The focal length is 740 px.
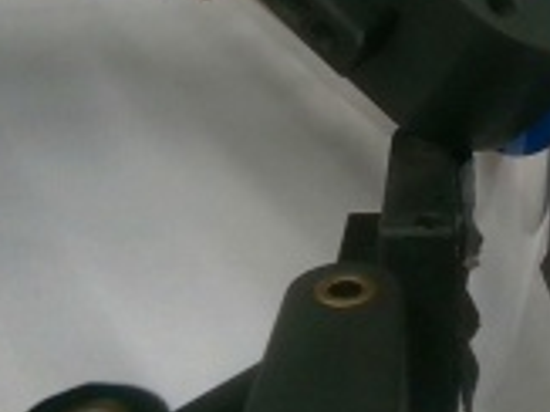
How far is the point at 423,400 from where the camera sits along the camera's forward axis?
0.260ft

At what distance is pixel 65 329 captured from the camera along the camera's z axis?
23.8 cm

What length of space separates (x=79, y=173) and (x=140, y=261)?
0.146 feet

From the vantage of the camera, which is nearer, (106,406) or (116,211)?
(106,406)

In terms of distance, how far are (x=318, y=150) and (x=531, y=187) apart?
17.8 cm

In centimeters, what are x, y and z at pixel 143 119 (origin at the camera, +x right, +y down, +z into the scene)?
(-4.6, -3.2, 28.2)

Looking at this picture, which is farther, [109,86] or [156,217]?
[109,86]

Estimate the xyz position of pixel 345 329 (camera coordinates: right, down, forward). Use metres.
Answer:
(0.007, 0.011, 0.066)

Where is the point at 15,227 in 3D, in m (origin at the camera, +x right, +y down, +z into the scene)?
(-0.082, 0.006, 0.262)

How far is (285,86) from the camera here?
0.926ft

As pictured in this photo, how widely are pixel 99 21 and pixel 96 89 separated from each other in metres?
0.039

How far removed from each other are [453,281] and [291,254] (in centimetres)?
16.7

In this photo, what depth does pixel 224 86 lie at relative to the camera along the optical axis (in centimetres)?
28.7

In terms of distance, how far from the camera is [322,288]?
0.239 ft

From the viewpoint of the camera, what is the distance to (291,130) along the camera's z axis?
270 mm

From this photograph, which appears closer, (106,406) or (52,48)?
(106,406)

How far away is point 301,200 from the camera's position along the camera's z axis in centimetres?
25.2

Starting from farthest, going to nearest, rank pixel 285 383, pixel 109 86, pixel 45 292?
pixel 109 86, pixel 45 292, pixel 285 383

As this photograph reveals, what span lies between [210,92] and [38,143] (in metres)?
0.062

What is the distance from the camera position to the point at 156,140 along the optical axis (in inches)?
10.84

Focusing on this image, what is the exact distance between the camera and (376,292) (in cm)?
7.0

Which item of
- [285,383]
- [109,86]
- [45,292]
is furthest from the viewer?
[109,86]

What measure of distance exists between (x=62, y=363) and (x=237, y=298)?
0.051 m
